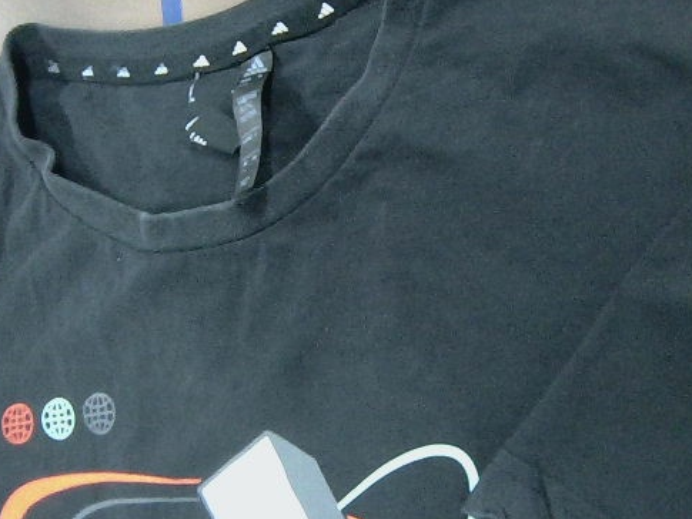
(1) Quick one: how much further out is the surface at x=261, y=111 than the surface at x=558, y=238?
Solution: 47mm
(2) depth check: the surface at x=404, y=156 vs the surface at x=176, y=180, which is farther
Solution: The surface at x=176, y=180
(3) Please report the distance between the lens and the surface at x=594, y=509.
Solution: 197mm
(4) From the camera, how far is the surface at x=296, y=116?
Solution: 255mm
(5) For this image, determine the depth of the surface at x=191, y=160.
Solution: 272mm
